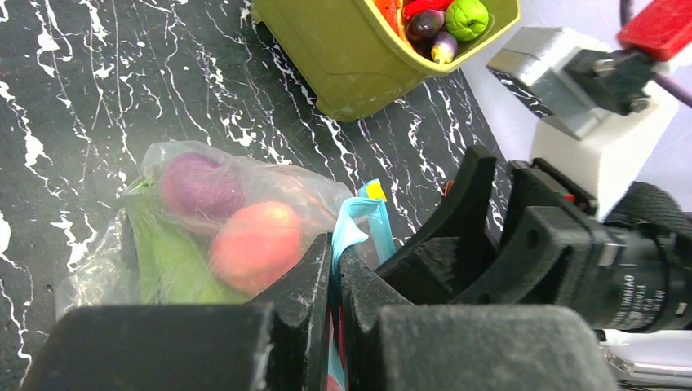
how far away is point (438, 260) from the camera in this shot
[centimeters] about 19.9cm
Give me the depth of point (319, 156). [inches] about 18.2in
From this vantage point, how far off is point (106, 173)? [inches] about 12.6in
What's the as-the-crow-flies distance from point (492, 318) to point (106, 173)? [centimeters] about 36.8cm
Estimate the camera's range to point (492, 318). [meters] about 0.032m
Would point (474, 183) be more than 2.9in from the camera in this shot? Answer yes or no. yes
